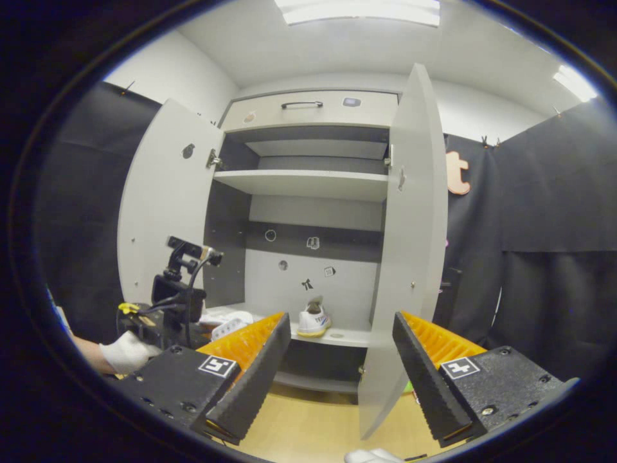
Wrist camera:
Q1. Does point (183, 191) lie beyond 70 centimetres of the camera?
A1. No

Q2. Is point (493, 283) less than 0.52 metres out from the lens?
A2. No

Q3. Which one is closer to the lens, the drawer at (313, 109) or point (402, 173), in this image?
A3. Point (402, 173)

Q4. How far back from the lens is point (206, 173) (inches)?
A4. 19.5 inches

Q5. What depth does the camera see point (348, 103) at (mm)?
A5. 441 millimetres

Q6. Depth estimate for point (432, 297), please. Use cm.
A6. 15.6 centimetres

